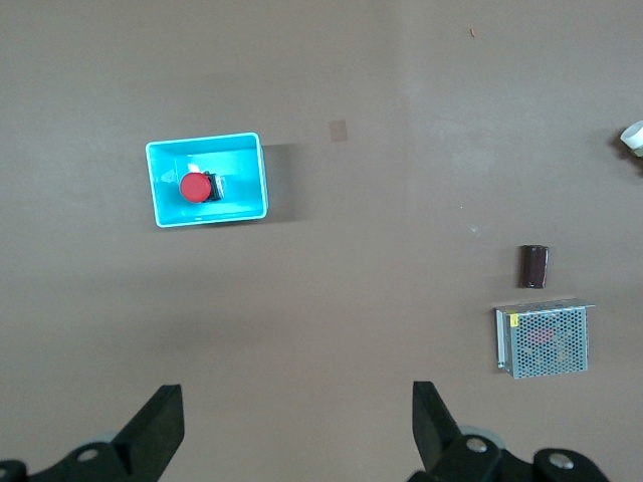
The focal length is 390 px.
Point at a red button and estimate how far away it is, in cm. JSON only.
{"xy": [195, 186], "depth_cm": 48.6}
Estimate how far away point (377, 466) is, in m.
0.62
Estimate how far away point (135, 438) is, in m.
0.11
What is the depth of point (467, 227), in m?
0.57
